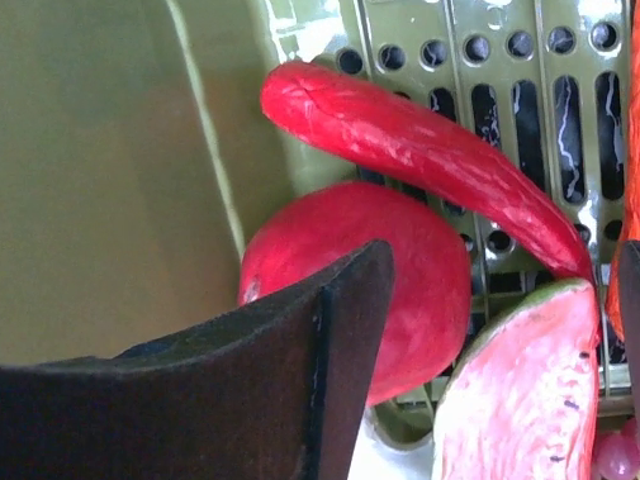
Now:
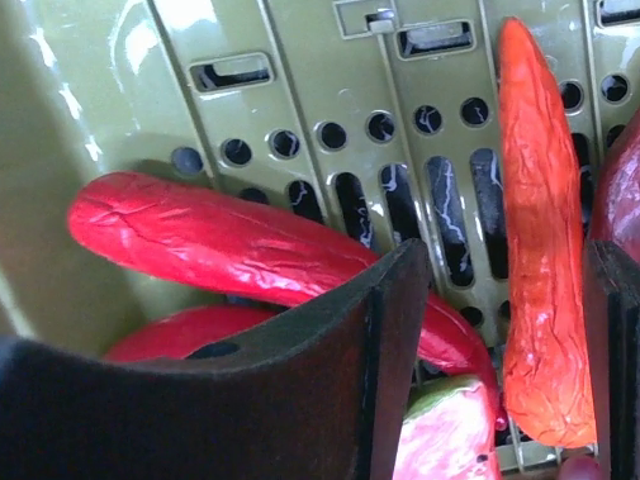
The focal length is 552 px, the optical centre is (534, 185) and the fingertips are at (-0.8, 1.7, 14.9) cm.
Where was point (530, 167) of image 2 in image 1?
out of view
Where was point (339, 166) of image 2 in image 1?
[478, 77]
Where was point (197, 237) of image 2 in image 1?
[364, 116]
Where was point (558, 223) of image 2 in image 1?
out of view
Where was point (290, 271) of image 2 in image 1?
[438, 154]
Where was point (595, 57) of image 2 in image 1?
out of view
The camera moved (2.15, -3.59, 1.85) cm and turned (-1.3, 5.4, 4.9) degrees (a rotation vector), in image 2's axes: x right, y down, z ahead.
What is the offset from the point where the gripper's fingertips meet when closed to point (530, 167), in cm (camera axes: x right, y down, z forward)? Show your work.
Same point in image 1: out of view, so can't triangulate
Depth by eye: about 16.6 cm
Right of the camera = (x - centre x) * depth / focal length = (530 - 534) * 16.6 / 552 = -0.1 cm
Down from the camera = (y - centre y) * depth / focal length = (167 - 185) * 16.6 / 552 = -0.5 cm
From the fingertips = (right, down, depth) - fingertips = (-0.1, -0.5, 16.6) - (-0.8, 1.7, 14.9) = (0.7, -2.2, 1.7) cm
If I closed now, would that point be between the fingertips? no
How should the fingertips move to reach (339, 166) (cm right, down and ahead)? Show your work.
Same point in image 1: (478, 77)
Lens distortion: small
Without the rotation = (478, 77) rotated by (1.3, -5.4, -4.9) degrees = (415, 70)
Disparity in y = 70 - 166 = -96 px
Pixels from centre = 70 - 185 = -115 px
Depth = (focal length * move down - pixels from centre * move ahead) / disparity = (552 * (-3.59) - (-115) * 1.85) / (-96) = (-1981.68 - (-212.75)) / (-96) = -1768.93 / (-96) = 18.4 cm
Right of the camera = (x - centre x) * depth / focal length = (339 - 534) * 18.4 / 552 = -6.5 cm
Down from the camera = (y - centre y) * depth / focal length = (166 - 185) * 18.4 / 552 = -0.6 cm
From the fingertips = (right, down, depth) - fingertips = (-6.5, -0.6, 18.4) - (-0.8, 1.7, 14.9) = (-5.7, -2.3, 3.5) cm
If I closed now, would that point be between the fingertips? no
